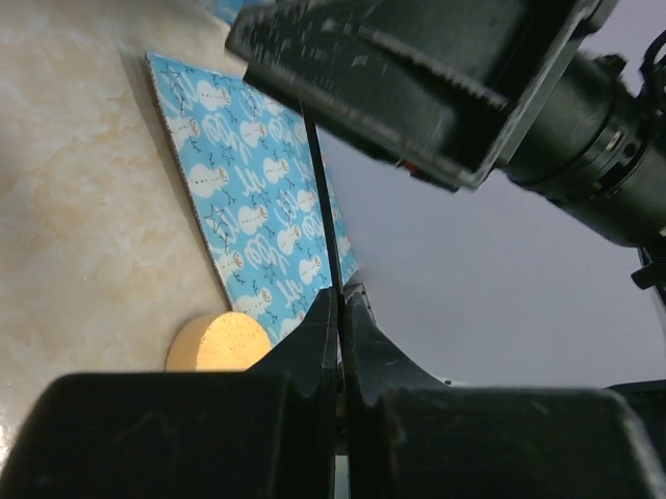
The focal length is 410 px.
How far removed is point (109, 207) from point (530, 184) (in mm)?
319

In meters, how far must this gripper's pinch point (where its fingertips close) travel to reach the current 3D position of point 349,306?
0.024

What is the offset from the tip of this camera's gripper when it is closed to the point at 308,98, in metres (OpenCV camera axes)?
(-0.010, -0.063, -0.033)

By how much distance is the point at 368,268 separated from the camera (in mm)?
734

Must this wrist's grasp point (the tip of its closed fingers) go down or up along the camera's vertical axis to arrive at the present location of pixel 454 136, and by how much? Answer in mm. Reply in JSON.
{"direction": "up", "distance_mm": 53}

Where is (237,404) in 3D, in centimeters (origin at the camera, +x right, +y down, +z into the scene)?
(-0.8, 1.2, 3.2)

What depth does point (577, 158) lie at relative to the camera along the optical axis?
164 mm

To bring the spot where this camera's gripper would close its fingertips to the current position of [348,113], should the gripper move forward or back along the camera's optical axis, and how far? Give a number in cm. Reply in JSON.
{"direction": "back", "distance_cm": 3.2}

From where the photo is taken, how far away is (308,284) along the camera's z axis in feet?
1.830

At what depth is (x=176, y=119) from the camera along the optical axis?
1.296 feet

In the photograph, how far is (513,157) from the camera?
17.0cm

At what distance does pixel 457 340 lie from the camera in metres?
0.707

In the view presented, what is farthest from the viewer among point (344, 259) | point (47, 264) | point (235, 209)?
point (344, 259)

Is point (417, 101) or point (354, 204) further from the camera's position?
point (354, 204)

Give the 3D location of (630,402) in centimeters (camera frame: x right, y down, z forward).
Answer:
(26.9, 14.1, 37.1)

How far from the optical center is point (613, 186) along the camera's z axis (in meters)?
0.170

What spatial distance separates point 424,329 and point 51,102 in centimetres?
61.4

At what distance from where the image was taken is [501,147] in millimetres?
115

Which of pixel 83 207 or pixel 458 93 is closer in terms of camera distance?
pixel 458 93

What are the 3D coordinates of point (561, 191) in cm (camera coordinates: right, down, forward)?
(9.9, -2.6, 17.9)

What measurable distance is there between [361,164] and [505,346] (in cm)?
38.8

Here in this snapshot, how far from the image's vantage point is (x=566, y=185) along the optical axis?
17.5cm

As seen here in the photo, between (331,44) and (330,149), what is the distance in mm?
596

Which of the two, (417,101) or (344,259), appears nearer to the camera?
(417,101)

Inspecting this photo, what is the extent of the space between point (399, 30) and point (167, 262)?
32.7 cm

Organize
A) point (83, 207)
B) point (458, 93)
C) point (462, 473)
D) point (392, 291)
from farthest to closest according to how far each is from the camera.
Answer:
point (392, 291), point (83, 207), point (458, 93), point (462, 473)

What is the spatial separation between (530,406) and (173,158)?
43.5 cm
